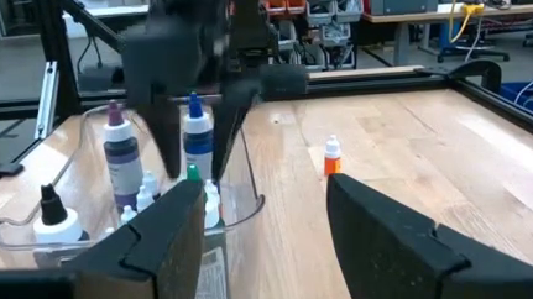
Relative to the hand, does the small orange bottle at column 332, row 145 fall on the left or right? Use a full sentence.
To reach the small orange bottle at column 332, row 145, the hand has to go right.
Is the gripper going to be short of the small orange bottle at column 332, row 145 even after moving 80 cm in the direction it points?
No.
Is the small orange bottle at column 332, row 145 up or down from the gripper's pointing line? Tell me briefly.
Go down.
